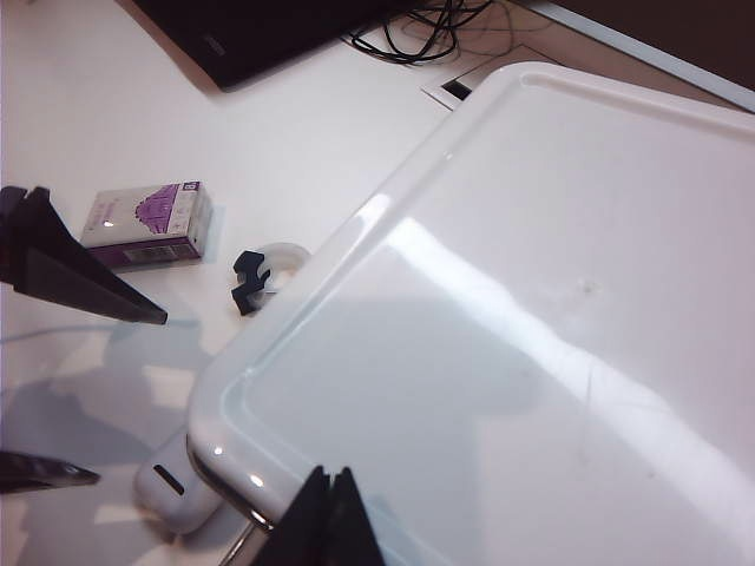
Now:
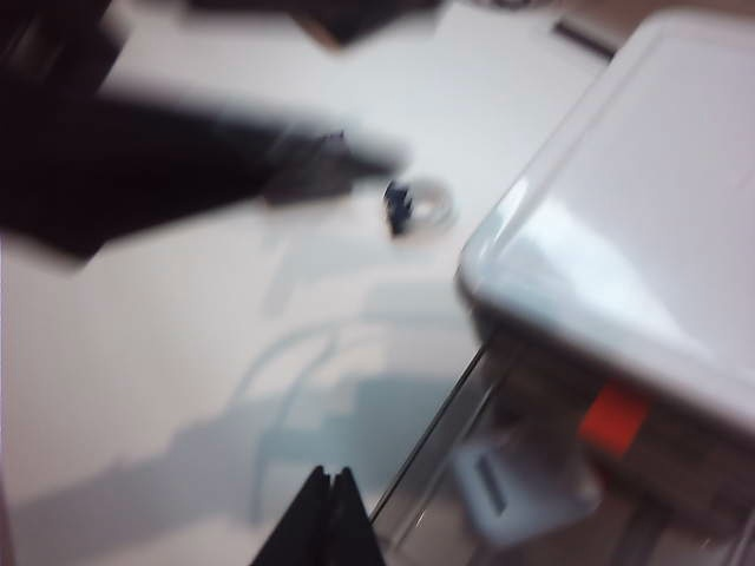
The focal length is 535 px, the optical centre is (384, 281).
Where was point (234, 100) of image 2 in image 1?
[86, 143]
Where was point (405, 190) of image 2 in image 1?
[261, 256]
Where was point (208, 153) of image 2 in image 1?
moved
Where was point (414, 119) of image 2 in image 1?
[287, 174]
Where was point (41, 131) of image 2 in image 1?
moved
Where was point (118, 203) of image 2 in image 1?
moved
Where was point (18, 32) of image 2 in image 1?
moved
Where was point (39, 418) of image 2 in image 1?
out of view
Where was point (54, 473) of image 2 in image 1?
out of view
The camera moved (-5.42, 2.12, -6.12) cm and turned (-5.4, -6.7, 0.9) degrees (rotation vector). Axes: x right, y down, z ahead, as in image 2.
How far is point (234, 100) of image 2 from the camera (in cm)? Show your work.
Same point in image 1: (86, 143)
Lens distortion: small
With the camera's turn undone = (86, 143) rotated by (5.4, 6.7, -0.9) degrees = (154, 101)
Parallax in x = 154 - 234 = -80 px
Pixels from centre = 154 - 384 = -230 px
Depth = (focal length * move right - pixels from centre * move ahead) / parallax = (535 * (-5.42) - (-230) * (-6.12)) / (-80) = (-2899.7 - 1407.6) / (-80) = -4307.3 / (-80) = 53.8 cm
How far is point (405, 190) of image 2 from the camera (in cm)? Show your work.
Same point in image 1: (261, 256)
Lens distortion: small
With the camera's turn undone = (261, 256) rotated by (5.4, 6.7, -0.9) degrees = (324, 207)
Parallax in x = 324 - 405 = -81 px
Pixels from centre = 324 - 384 = -60 px
Depth = (focal length * move right - pixels from centre * move ahead) / parallax = (535 * (-5.42) - (-60) * (-6.12)) / (-81) = (-2899.7 - 367.2) / (-81) = -3266.9 / (-81) = 40.3 cm
